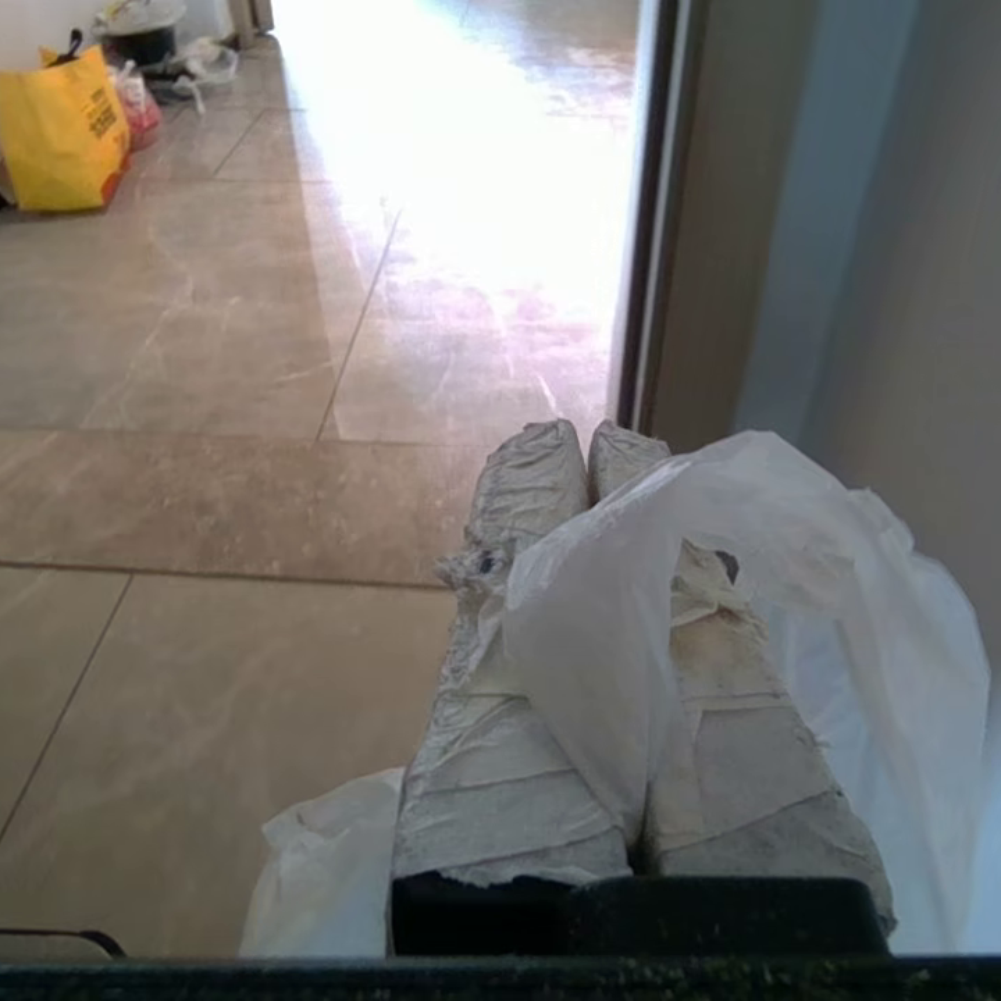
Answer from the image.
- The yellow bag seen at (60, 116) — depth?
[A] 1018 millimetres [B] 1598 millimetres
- B
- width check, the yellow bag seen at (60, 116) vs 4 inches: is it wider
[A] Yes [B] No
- A
